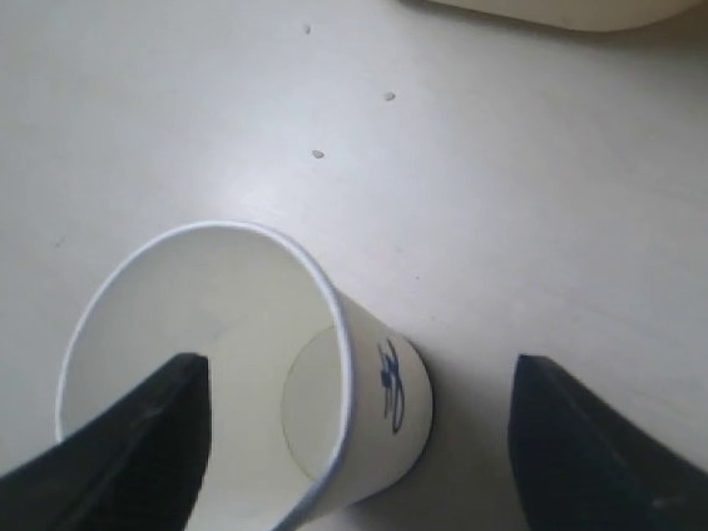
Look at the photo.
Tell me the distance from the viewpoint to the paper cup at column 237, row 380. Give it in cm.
Roughly 19.7 cm.
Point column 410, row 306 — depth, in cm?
Approximately 21.0 cm.
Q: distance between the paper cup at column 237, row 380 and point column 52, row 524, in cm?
Best guess: 13.1 cm.
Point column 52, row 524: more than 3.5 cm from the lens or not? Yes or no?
yes
